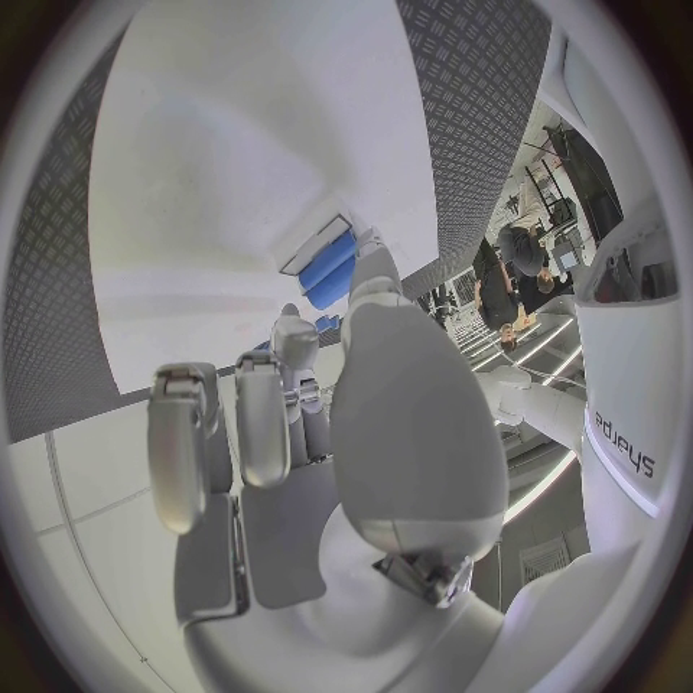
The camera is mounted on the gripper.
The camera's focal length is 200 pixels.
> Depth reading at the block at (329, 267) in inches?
5.6 in
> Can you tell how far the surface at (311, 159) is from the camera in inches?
3.1 in
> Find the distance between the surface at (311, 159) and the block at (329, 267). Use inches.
2.7 in
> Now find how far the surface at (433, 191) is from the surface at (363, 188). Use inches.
3.1 in
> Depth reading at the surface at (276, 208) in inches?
3.8 in
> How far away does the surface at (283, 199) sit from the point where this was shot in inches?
3.7 in
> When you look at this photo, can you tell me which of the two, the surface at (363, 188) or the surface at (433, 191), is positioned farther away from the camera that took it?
The surface at (433, 191)
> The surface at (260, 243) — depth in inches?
4.5 in
